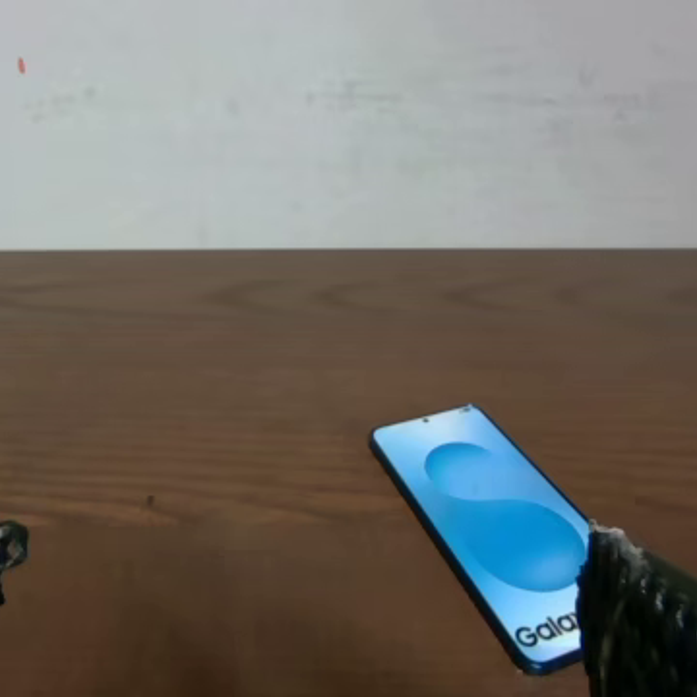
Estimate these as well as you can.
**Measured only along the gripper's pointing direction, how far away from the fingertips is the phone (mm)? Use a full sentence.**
Along the gripper's pointing direction, the phone lies ahead of the fingertips by 170 millimeters.

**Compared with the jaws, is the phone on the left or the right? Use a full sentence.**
To center on the phone, the arm must translate right.

